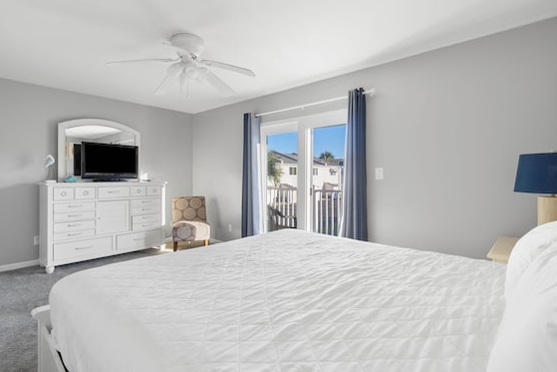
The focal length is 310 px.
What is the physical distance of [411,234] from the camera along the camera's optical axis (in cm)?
305

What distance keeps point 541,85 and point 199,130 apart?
4.69m

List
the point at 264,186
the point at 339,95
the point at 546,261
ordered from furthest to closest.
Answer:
the point at 264,186
the point at 339,95
the point at 546,261

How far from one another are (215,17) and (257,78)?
1463 millimetres

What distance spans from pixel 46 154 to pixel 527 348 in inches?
199

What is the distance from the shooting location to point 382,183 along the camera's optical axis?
3.25m

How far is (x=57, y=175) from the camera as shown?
4158 mm

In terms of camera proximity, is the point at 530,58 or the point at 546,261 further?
the point at 530,58

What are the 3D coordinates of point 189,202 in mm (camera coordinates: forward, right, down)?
(5015, -1461, 275)

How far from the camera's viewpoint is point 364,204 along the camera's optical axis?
3326 mm

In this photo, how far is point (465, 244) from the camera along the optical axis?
8.96ft

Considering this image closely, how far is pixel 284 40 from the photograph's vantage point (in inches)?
106

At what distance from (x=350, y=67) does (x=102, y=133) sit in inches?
144

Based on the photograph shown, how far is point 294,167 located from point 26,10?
3.08 meters

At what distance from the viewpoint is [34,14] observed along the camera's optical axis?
86.8 inches

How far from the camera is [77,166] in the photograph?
4.29 metres

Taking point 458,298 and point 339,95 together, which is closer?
point 458,298

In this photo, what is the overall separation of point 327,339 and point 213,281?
2.24ft

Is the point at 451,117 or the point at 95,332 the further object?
the point at 451,117

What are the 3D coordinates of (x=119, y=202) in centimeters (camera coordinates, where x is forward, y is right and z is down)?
(431, -226, 24)

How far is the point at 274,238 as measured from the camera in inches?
93.0

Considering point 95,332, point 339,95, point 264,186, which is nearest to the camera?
point 95,332

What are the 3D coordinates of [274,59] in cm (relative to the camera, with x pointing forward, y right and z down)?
(312, -4, -130)
